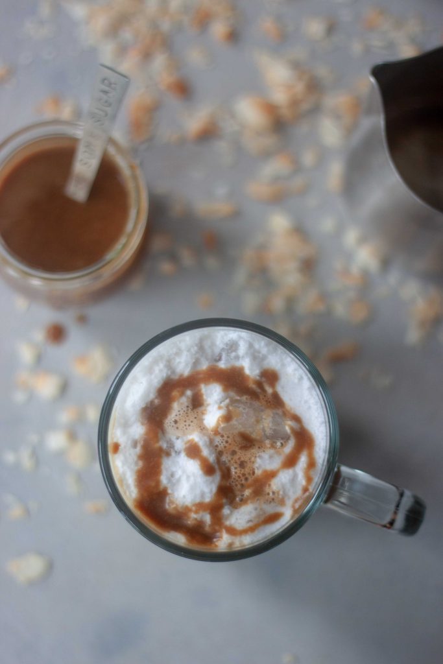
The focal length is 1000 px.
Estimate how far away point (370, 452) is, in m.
0.392
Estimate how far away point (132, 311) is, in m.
0.398
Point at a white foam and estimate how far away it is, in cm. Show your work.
Position in the image: (215, 405)
Edge pixels: (133, 369), (316, 482)
Span in pixels = sqrt((316 - 133)**2 + (482 - 369)**2) = 215 px
Physical span ~ 7.5 cm
Depth = focal length * physical span / span in pixels = 1000 * 7.5 / 215 = 34.9 cm
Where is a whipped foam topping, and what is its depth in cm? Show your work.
Position in the image: (218, 439)
Edge pixels: (187, 545), (250, 333)
Span in pixels = sqrt((250 - 187)**2 + (545 - 333)**2) = 221 px
Physical span ~ 7.5 cm
Depth = focal length * physical span / span in pixels = 1000 * 7.5 / 221 = 33.9 cm
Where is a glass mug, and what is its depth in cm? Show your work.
Position in the image: (324, 488)
Edge pixels: (104, 406), (422, 517)
Span in pixels = sqrt((422 - 104)**2 + (517 - 406)**2) = 337 px
Physical span ~ 11.8 cm
Depth = focal length * physical span / span in pixels = 1000 * 11.8 / 337 = 35.0 cm
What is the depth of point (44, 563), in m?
0.388
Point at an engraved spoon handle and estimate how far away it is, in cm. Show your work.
Position in the image: (96, 131)
Edge pixels: (75, 200), (115, 70)
Span in pixels = sqrt((115 - 75)**2 + (200 - 70)**2) = 136 px
Physical span ~ 4.9 cm
Depth = focal length * physical span / span in pixels = 1000 * 4.9 / 136 = 36.0 cm
